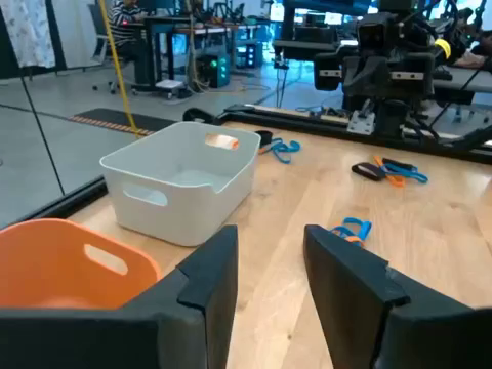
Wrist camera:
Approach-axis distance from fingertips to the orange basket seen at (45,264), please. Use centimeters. 13.9 cm
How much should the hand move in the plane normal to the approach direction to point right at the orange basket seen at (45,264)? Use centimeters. left 17.3 cm, down 9.9 cm
